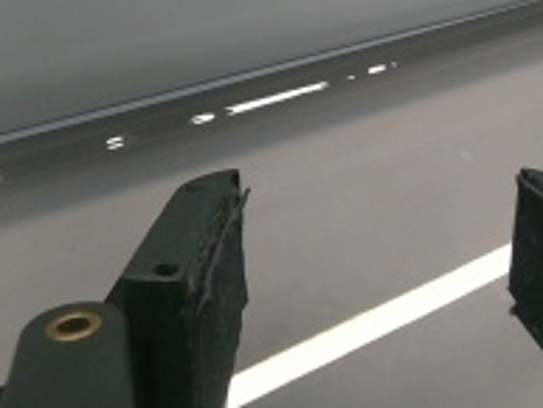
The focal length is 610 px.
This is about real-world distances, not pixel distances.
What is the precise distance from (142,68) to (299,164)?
0.043 m

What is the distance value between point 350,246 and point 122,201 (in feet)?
0.171

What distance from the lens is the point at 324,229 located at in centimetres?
14.0

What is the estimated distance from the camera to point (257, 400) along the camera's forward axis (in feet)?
0.388

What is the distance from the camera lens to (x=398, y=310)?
5.14 inches

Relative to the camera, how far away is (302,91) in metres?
0.163

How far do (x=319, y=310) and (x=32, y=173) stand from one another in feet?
0.233

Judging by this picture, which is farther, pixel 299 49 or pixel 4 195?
pixel 299 49

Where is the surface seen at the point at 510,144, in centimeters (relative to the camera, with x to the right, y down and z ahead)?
(6.4, -1.6, 16.0)

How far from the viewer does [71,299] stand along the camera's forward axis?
0.415ft

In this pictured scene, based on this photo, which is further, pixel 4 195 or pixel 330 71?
pixel 330 71

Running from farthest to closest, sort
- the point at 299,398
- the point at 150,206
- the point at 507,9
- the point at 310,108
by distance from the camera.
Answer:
the point at 507,9
the point at 310,108
the point at 150,206
the point at 299,398

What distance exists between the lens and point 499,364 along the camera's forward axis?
12.6 cm

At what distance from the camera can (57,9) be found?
121 millimetres

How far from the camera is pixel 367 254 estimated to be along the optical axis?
0.138 m

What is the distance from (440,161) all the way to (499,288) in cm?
3.6

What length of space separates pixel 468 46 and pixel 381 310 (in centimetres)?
9.3

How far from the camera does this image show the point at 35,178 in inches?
5.54

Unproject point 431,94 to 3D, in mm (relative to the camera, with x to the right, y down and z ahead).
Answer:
(45, -31, 168)

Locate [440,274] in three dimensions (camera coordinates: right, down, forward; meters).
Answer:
(0.038, 0.016, 0.136)

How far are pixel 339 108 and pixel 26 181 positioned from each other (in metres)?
0.078

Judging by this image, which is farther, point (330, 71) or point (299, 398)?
point (330, 71)

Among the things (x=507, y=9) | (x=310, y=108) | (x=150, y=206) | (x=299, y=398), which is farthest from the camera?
(x=507, y=9)
